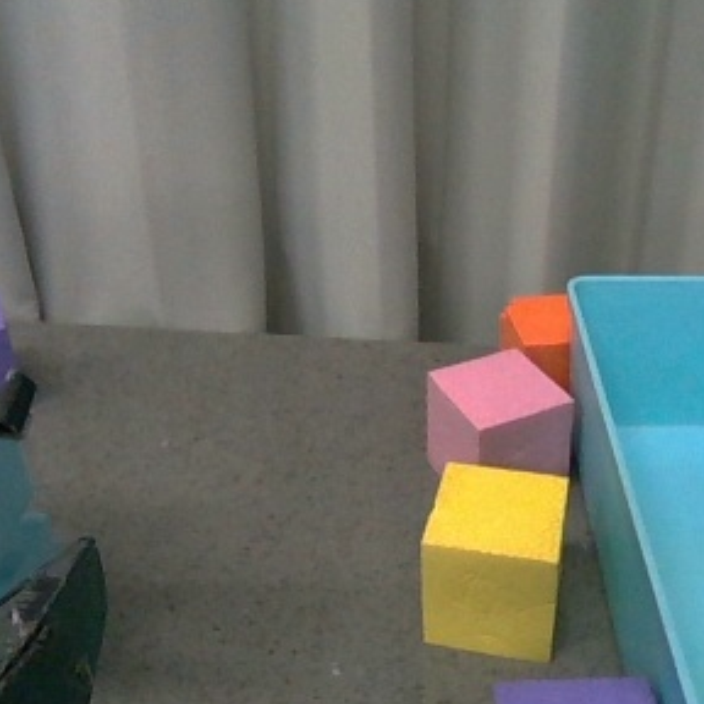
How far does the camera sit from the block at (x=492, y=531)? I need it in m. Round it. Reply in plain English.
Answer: The range from the camera to the block at (x=492, y=531) is 0.43 metres.
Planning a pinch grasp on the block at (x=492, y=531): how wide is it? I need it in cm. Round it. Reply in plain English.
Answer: The width across the block at (x=492, y=531) works out to 6 centimetres.
